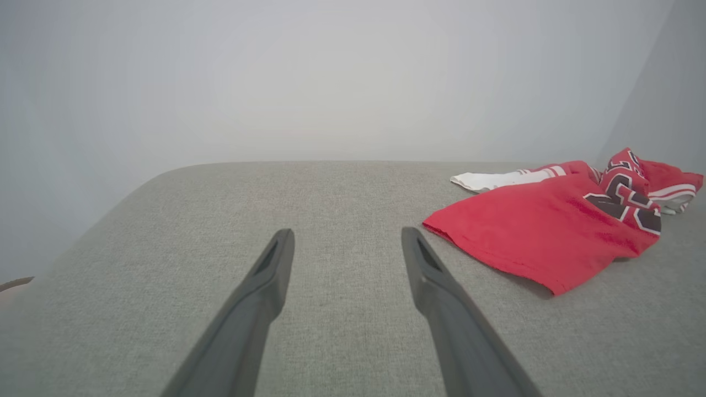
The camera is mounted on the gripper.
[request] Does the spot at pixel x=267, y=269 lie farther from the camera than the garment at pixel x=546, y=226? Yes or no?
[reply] no
